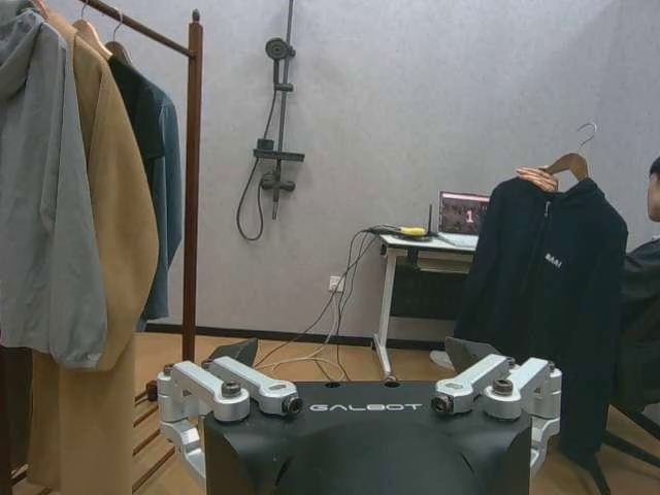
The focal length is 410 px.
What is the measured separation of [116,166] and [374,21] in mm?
1852

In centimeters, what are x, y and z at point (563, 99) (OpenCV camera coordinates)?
(133.2, -88.4, 231.6)

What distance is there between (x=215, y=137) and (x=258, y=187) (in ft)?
1.18

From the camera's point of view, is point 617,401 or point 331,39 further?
point 331,39

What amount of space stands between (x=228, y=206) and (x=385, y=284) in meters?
1.00

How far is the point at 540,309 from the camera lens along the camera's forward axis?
1.11 m

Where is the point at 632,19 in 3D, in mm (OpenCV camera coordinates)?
(1586, -1235, 2129)

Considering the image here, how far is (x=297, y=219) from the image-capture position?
237.3cm

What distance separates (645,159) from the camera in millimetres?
1975

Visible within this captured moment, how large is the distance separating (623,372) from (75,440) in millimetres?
1535

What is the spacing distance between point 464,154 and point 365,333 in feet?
4.01

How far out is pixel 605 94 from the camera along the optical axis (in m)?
2.27

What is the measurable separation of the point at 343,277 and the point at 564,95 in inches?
64.99

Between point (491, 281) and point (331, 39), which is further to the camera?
point (331, 39)

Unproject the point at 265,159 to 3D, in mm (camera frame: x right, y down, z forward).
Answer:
(-373, -528, 2288)

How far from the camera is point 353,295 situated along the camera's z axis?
8.093 feet

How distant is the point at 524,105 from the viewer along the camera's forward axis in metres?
2.31

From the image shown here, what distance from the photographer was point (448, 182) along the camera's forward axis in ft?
7.80

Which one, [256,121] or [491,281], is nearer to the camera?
[491,281]

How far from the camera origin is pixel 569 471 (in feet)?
4.94

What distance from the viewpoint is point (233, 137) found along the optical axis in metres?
2.27
